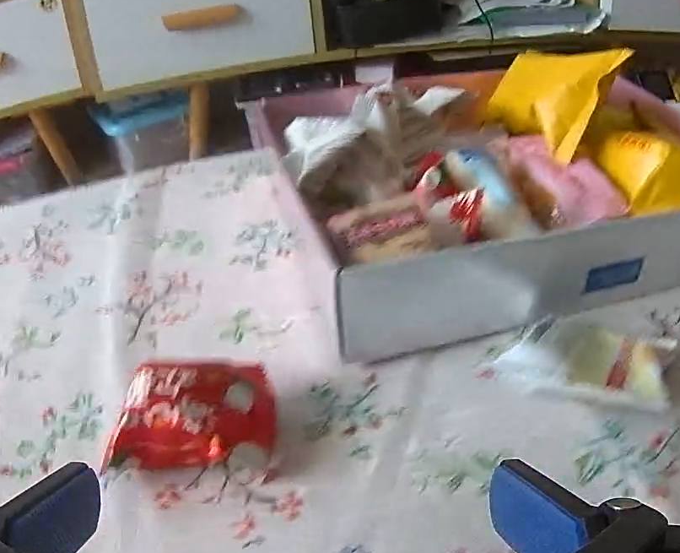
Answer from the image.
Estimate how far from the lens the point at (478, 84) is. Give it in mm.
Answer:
About 401 millimeters
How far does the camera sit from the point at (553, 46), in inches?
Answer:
About 42.6 inches
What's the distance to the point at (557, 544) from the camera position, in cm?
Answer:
About 10.2 centimeters
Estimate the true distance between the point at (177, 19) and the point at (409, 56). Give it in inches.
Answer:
About 16.1 inches
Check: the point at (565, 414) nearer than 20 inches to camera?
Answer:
Yes
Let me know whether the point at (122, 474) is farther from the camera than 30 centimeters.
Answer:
No
